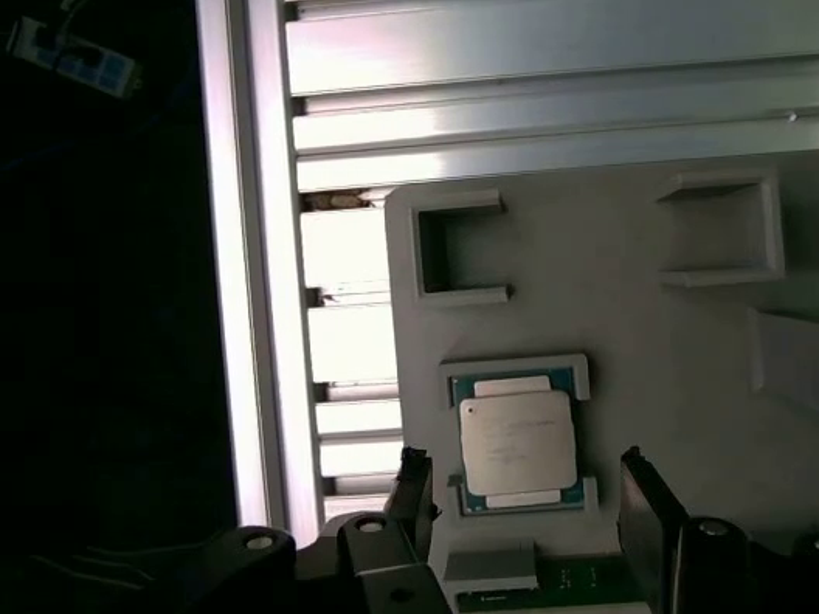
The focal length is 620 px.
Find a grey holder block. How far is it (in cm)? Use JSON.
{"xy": [722, 214], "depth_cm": 24.2}
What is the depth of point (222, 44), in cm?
25.4
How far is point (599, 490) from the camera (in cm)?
24.6
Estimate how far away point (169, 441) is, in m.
1.099
